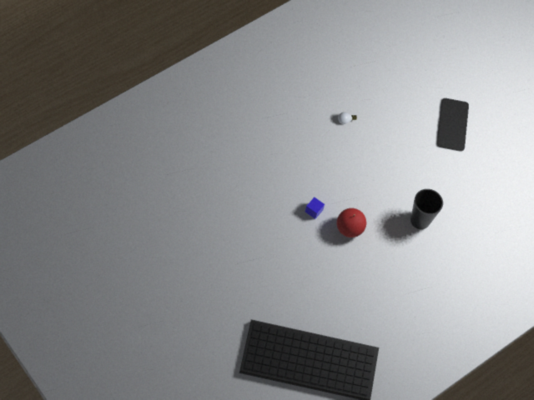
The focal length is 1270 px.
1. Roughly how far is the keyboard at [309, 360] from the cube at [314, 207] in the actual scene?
0.38 meters
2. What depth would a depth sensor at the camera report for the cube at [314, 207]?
3.05 meters
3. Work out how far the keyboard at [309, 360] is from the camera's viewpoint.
2.88 meters
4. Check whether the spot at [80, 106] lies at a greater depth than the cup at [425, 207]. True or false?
true
